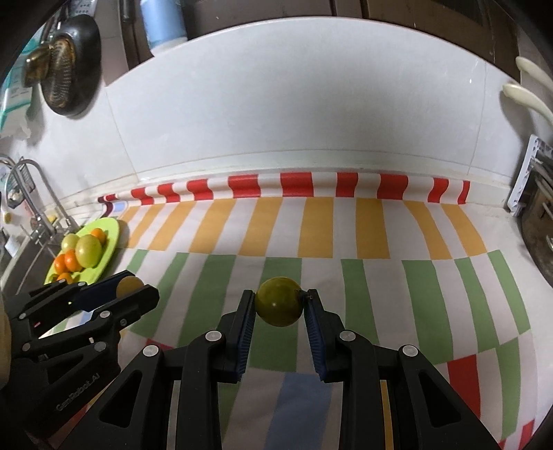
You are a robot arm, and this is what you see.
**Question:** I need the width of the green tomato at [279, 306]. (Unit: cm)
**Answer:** 2.5

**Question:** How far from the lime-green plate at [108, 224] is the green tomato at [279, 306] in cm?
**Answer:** 37.1

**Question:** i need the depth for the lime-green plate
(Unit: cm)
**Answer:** 29.7

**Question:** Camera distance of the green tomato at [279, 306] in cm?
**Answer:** 10.7

